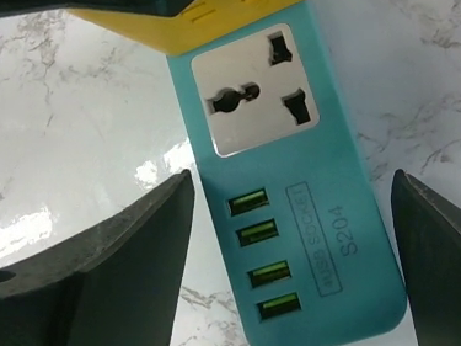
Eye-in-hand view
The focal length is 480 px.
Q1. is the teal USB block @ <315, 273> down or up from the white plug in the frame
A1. down

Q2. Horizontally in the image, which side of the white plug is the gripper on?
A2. right

